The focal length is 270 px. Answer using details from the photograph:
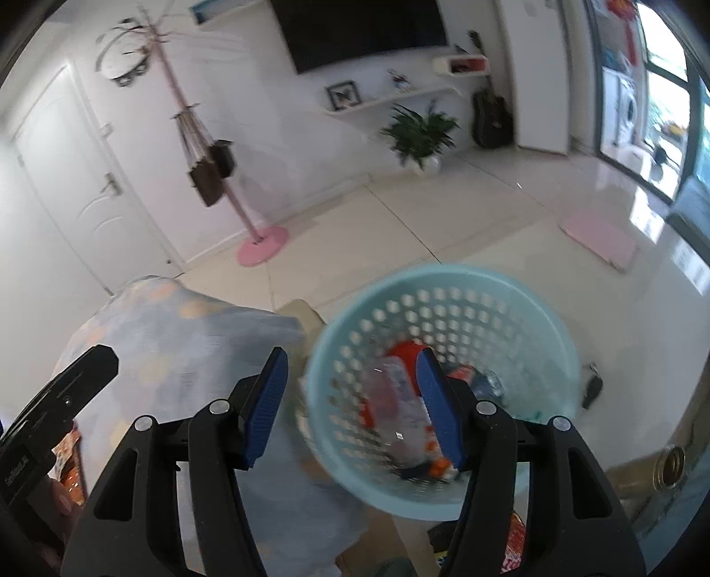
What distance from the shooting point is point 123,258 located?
5.008 ft

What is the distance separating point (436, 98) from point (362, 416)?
2.00 m

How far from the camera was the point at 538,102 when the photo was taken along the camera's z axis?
1.30 metres

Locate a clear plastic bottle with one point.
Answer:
(396,399)

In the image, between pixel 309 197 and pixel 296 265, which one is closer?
pixel 296 265

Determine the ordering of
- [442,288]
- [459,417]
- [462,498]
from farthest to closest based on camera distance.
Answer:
[442,288], [462,498], [459,417]

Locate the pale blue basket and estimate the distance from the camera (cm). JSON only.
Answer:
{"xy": [523, 288], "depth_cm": 25.0}

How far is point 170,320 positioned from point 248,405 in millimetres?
261

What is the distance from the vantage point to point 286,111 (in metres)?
1.34

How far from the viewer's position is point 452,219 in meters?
1.36

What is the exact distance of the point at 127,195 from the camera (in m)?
1.27

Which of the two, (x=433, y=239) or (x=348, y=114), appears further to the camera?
(x=348, y=114)

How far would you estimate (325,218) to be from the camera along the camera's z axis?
1685 mm

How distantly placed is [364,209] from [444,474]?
153.8 cm

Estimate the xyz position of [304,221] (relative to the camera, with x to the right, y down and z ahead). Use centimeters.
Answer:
(-32.3, -43.7, 172.5)

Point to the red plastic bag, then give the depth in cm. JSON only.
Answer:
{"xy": [404, 349], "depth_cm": 36.4}

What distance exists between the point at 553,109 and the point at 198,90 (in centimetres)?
237.5

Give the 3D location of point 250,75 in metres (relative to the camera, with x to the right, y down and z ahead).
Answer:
(-0.591, -1.217, 1.116)

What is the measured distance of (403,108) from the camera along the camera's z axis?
1.51 metres

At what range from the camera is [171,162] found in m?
1.27
